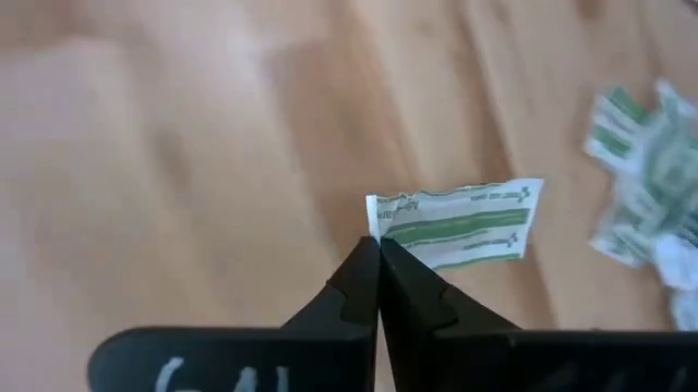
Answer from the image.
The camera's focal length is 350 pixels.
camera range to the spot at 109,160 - 11 centimeters
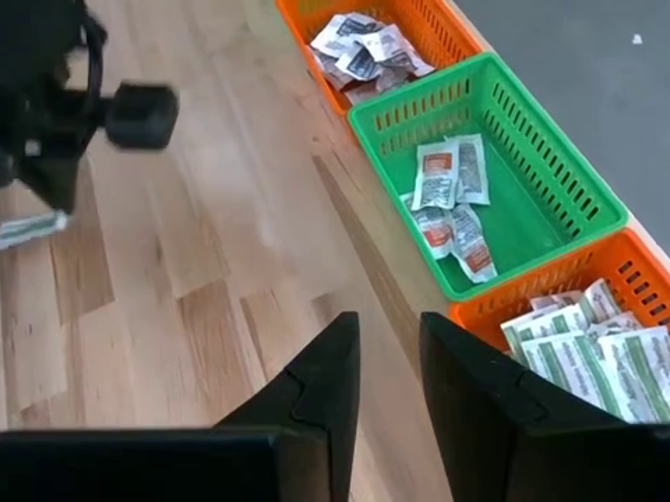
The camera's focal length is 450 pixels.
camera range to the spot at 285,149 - 37 centimeters
